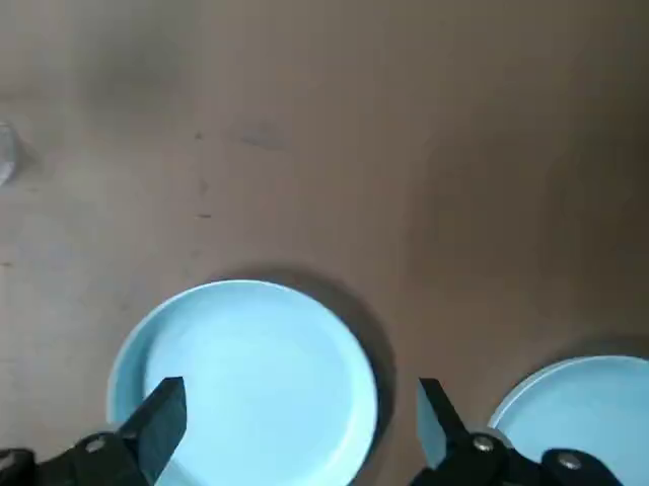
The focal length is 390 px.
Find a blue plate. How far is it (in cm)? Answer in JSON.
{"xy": [280, 385], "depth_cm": 28.9}
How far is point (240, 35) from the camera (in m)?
0.27
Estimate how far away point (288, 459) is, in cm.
29.4
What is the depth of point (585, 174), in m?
0.28
